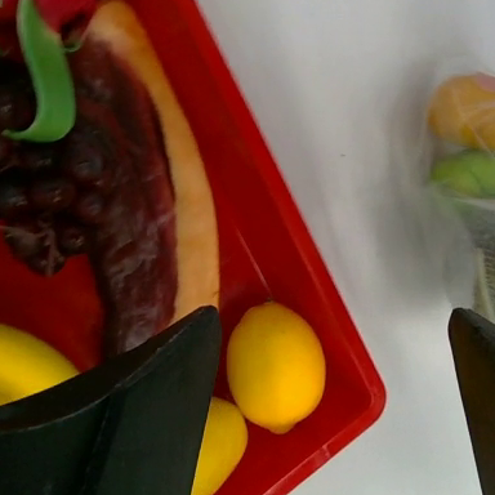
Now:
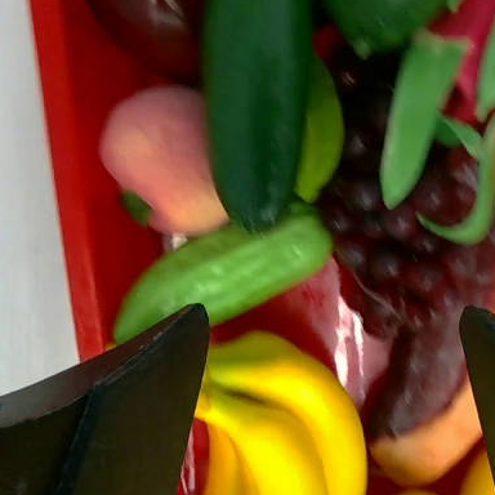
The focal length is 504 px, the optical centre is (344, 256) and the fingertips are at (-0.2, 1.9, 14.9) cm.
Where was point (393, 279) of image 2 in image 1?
[24, 207]
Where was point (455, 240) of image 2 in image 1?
[44, 139]
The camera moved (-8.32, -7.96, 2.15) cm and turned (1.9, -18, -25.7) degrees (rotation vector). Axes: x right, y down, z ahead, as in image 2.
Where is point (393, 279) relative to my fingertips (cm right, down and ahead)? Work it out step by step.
Match in image 1: (24, 207)
Lens distortion: small
Without the rotation = (24, 207) rotated by (-1.9, 18, 25.7) degrees = (252, 144)
Parallax in x = 252 − 393 = -141 px
Pixels from centre = 252 − 344 = -92 px
Depth = (focal length × move right − pixels from centre × move ahead) ÷ parallax = (504 × (-8.32) − (-92) × 2.15) ÷ (-141) = (-4193.28 − (-197.8)) ÷ (-141) = -3995.48 ÷ (-141) = 28.3 cm
Right of the camera = (x − centre x) × depth ÷ focal length = (393 − 344) × 28.3 ÷ 504 = 2.8 cm
Down from the camera = (y − centre y) × depth ÷ focal length = (279 − 256) × 28.3 ÷ 504 = 1.3 cm
Offset = (right, down, depth) − fingertips = (2.8, 1.3, 28.3) − (-0.2, 1.9, 14.9) = (3.0, -0.6, 13.4) cm
Between the fingers? no
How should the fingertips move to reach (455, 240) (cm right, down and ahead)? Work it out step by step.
Match in image 1: (44, 139)
Lens distortion: small
Without the rotation = (44, 139) rotated by (-1.9, 18, 25.7) degrees = (292, 95)
Parallax in x = 292 − 455 = -163 px
Pixels from centre = 292 − 344 = -52 px
Depth = (focal length × move right − pixels from centre × move ahead) ÷ parallax = (504 × (-8.32) − (-52) × 2.15) ÷ (-163) = (-4193.28 − (-111.8)) ÷ (-163) = -4081.48 ÷ (-163) = 25.0 cm
Right of the camera = (x − centre x) × depth ÷ focal length = (455 − 344) × 25.0 ÷ 504 = 5.5 cm
Down from the camera = (y − centre y) × depth ÷ focal length = (240 − 256) × 25.0 ÷ 504 = -0.8 cm
Offset = (right, down, depth) − fingertips = (5.5, -0.8, 25.0) − (-0.2, 1.9, 14.9) = (5.7, -2.7, 10.1) cm
Between the fingers? no
